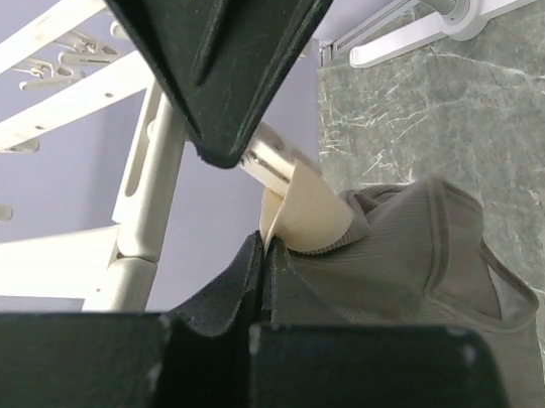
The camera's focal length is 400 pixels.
the point at 158,399 range from camera: 3.5 cm.
the point at 119,170 camera depth: 53.2 cm.
spatial distance the point at 37,343 to the point at 158,399: 1.1 cm.
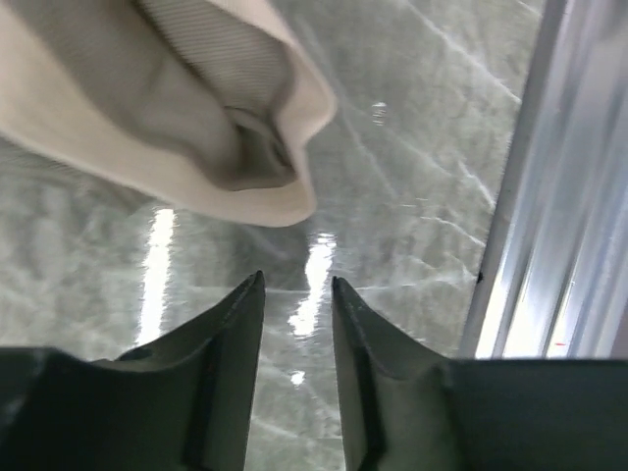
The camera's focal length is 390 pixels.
the point at 383,197 range from camera: 18.8 cm.
the point at 386,15 camera depth: 17.3 cm.
spatial distance the point at 54,247 to the point at 383,197: 15.0 cm.
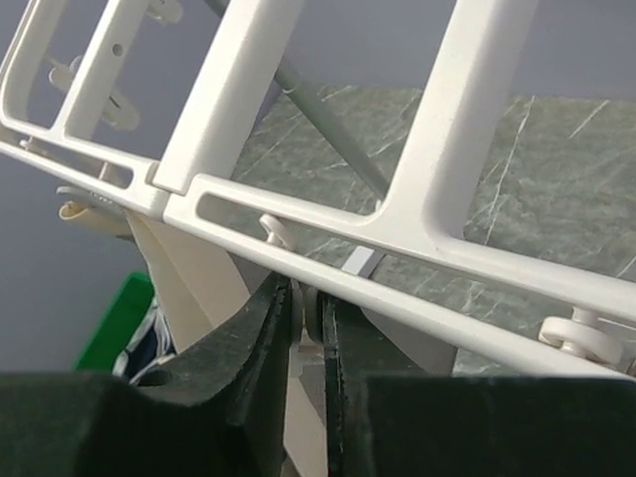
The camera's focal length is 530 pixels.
the point at 139,63 range from camera: 88.6 cm.
the point at 591,315 camera depth: 8.5 cm.
spatial distance the point at 396,22 to the point at 34,216: 63.3 cm.
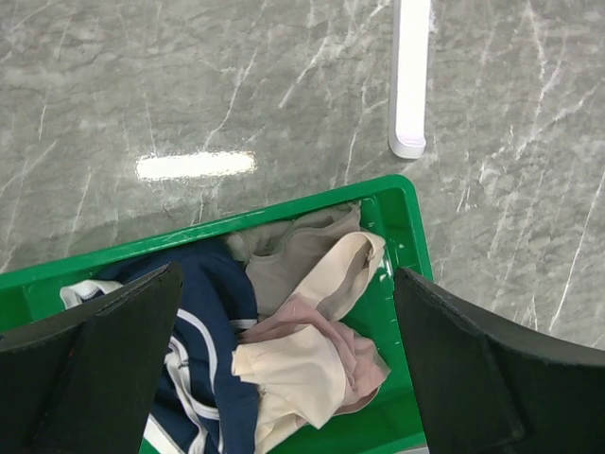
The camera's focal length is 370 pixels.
the point at 416,381 range from camera: 12.0 cm.
the point at 189,270 camera depth: 29.8 cm.
spatial distance the point at 233,424 to the point at 416,381: 23.6 cm.
